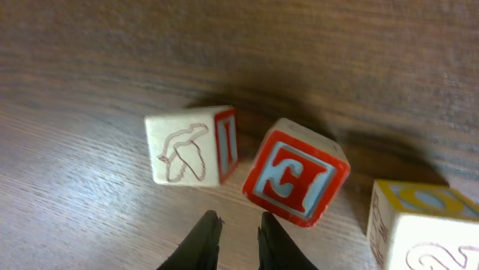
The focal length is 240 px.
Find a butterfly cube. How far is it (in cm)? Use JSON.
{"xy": [191, 133], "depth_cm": 9.5}
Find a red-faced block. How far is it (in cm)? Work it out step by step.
Position in the image: (300, 171)
Edges: (258, 154), (335, 193)
Span in pixels = √((335 - 258)² + (193 - 154)²) = 86 px
True span ≈ 3.0 cm
Depth = focal length · true span / span in pixels = 240 · 3.0 / 86 = 8.4 cm
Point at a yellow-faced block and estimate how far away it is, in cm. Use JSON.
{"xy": [423, 225], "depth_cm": 7.8}
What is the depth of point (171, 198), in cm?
14.0
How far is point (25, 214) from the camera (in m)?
0.178
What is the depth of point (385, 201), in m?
0.091
